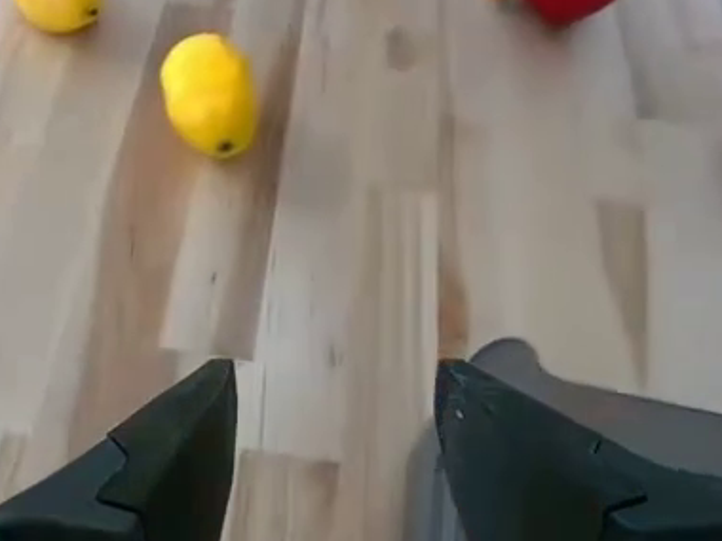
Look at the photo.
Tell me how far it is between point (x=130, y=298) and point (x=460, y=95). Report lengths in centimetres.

23.6 centimetres.

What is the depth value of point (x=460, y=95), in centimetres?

39.1 centimetres.

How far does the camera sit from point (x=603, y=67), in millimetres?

432 millimetres.

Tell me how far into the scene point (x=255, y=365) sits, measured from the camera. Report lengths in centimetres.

28.0 centimetres.

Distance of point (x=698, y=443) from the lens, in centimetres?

30.5 centimetres.

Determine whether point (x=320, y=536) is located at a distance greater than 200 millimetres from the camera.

Yes.

